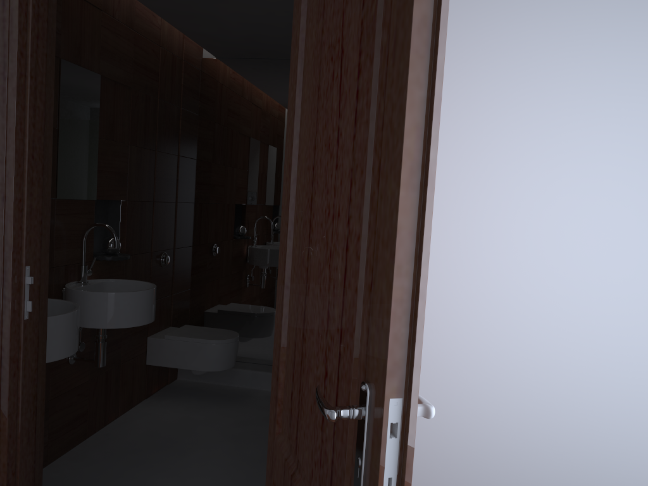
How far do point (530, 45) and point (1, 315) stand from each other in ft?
4.55

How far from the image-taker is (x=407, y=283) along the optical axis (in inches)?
23.8

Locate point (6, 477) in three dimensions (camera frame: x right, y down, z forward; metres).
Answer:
(-0.80, 0.59, 1.42)

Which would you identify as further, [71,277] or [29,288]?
[71,277]

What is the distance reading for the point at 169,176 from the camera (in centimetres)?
370

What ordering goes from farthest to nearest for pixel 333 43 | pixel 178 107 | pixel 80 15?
pixel 178 107
pixel 80 15
pixel 333 43

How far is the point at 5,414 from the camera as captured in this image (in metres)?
1.41

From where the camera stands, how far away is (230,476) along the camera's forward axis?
269 cm

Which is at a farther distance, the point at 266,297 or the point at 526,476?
the point at 266,297

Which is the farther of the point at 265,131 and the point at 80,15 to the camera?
the point at 265,131

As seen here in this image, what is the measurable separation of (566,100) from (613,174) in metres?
0.18

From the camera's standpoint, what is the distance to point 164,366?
3.55 m

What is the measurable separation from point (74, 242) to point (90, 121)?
60 centimetres

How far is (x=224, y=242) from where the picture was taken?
409 centimetres

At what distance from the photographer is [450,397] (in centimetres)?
126

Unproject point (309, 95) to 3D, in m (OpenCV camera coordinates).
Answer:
(-0.03, -0.27, 1.04)

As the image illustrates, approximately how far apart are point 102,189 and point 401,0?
104 inches

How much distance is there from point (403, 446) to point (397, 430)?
0.02 meters

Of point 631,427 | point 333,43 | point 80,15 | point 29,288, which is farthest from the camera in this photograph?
point 80,15

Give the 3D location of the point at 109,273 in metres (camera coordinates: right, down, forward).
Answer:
(-1.18, 0.17, 3.08)

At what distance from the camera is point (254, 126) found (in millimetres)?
4002

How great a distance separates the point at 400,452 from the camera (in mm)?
619

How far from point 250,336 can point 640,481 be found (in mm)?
3150
